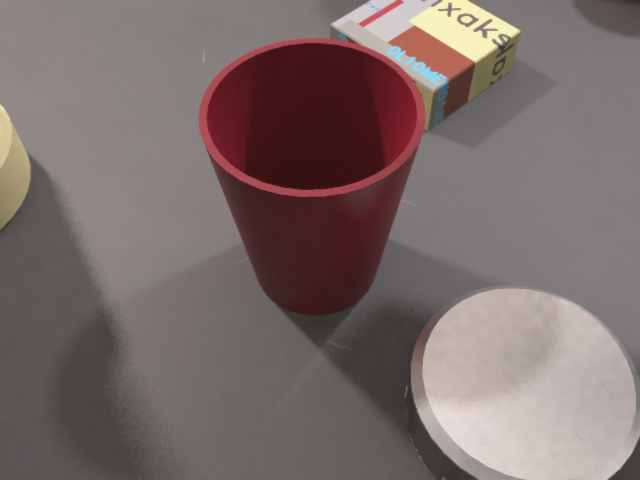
depth of the cup near <313, 143>
Reply in plain English.
Answer:
Approximately 31.8 centimeters.
Give me the direct distance from the point at <604, 374> to the box near <435, 47>. Reply in plain English.
Answer:
That's roughly 20.0 centimeters.
Guess how far the can near <521, 390> is from the lens. Reply in plain English.
Answer:
I'd say 26.1 centimeters.
